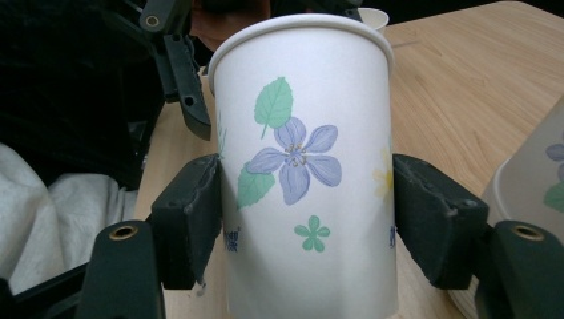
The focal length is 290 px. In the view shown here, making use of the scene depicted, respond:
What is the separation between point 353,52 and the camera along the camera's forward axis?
81mm

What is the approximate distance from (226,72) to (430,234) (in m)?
0.072

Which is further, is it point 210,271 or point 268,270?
point 210,271

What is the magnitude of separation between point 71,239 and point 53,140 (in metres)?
0.118

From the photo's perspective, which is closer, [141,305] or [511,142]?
[141,305]

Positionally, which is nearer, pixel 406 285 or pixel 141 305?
pixel 141 305

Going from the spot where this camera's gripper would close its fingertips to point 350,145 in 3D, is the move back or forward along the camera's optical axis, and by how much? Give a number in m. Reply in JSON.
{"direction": "back", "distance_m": 0.035}

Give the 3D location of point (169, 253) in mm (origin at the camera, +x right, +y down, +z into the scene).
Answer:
(-26, 22, 67)

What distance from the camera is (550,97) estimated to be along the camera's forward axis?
1.010 ft

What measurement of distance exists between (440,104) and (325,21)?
30.2 cm

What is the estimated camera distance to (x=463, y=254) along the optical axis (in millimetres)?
66

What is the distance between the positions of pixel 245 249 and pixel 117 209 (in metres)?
0.270

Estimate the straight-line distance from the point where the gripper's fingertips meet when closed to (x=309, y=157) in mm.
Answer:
38

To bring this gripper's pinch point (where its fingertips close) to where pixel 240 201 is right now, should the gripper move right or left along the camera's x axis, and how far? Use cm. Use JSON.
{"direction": "left", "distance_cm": 2.1}

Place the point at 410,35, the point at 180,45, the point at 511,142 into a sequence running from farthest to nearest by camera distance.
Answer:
the point at 410,35
the point at 511,142
the point at 180,45

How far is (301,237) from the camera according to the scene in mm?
74

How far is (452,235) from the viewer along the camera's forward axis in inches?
2.56

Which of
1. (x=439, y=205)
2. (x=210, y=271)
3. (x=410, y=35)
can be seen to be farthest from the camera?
(x=410, y=35)

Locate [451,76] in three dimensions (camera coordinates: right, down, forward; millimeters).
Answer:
(213, -104, 361)

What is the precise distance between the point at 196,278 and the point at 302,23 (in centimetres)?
7.1

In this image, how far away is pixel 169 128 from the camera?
14.79 inches

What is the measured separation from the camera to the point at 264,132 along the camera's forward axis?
0.079 meters

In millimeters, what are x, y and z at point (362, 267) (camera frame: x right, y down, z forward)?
(21, 29, 76)

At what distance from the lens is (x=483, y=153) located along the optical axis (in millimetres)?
269

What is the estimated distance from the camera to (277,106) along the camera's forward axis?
0.078 m

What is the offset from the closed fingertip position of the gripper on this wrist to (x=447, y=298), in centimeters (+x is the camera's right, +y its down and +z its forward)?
(10.1, 8.6, 7.8)
